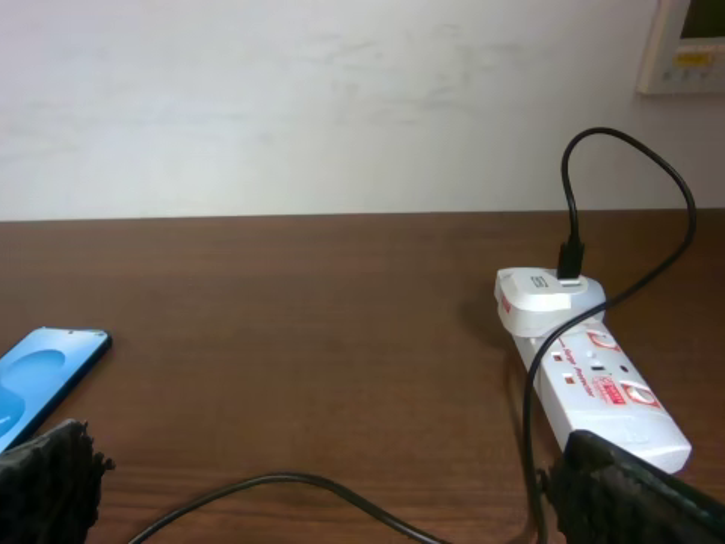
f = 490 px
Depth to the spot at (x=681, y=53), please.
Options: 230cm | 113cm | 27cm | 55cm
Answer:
55cm
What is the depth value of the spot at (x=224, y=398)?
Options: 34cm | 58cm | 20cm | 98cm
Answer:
34cm
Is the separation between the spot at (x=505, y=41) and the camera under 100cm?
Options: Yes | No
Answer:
Yes
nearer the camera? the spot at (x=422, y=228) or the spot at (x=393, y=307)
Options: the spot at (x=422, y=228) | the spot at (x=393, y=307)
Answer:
the spot at (x=393, y=307)
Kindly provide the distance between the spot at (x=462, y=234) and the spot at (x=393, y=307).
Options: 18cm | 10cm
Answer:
18cm
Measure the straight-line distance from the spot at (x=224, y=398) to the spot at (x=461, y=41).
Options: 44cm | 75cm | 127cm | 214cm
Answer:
44cm
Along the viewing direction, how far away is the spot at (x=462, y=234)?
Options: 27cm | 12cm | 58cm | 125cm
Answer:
58cm
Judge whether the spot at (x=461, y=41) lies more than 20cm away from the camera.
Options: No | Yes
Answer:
Yes
